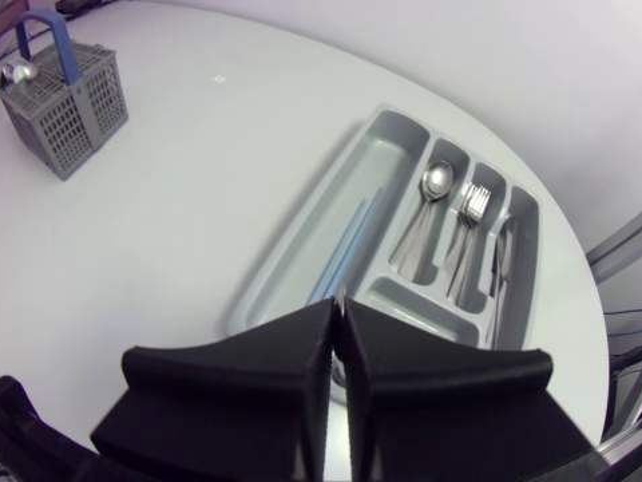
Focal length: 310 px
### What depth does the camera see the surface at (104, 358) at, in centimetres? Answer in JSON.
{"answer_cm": 22.7}

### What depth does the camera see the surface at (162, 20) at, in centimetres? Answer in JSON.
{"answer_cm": 55.5}

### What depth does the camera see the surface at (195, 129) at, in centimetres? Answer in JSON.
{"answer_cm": 38.4}

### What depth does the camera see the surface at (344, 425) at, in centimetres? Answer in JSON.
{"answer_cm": 24.5}

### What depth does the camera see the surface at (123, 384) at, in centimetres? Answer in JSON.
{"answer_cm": 22.1}

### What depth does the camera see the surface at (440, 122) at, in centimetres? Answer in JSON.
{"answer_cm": 50.3}

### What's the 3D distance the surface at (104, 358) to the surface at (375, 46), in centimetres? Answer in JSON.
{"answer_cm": 70.5}

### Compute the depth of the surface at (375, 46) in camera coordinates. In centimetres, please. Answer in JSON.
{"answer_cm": 55.1}

